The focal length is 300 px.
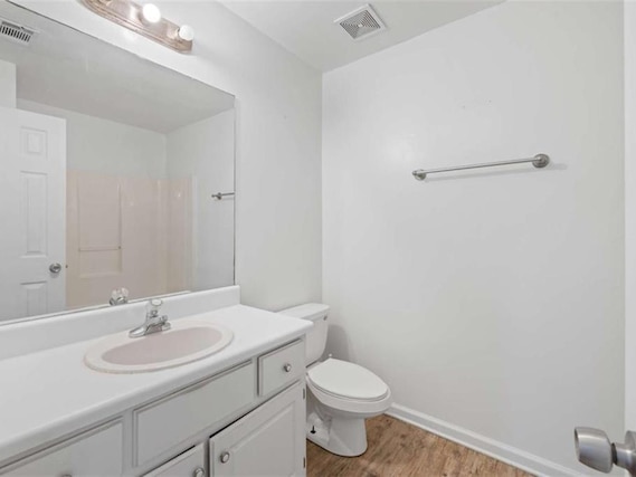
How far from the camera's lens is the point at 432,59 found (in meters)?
1.78

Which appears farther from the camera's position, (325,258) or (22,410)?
(325,258)

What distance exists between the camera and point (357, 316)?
2.10 meters

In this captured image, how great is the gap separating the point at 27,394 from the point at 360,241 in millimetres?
1723

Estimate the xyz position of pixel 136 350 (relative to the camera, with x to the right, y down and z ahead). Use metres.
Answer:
(-0.64, 0.39, 1.07)

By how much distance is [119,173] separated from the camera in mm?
1220

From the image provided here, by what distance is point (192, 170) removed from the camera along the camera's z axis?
4.75 ft

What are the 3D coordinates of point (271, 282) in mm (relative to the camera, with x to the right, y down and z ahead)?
(-285, 264, 1834)

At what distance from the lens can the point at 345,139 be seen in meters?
2.14

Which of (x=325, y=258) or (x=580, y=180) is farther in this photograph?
(x=325, y=258)

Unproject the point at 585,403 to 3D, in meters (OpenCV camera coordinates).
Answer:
(1.20, 0.75, 1.39)

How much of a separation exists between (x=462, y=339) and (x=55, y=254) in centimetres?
191

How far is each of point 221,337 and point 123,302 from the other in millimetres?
431

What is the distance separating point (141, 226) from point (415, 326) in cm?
158

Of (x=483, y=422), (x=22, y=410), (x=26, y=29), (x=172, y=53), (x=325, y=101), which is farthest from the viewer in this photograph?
(x=325, y=101)

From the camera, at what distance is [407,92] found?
6.15ft

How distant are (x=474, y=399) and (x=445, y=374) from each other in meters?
0.18

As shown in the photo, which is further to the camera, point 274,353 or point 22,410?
point 274,353

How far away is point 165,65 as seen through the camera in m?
1.33

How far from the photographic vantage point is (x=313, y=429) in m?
1.75

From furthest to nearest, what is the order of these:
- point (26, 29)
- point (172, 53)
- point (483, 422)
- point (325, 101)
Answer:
point (325, 101) > point (483, 422) > point (172, 53) > point (26, 29)

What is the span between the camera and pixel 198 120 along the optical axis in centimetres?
146

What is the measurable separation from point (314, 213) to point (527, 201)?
1251 millimetres
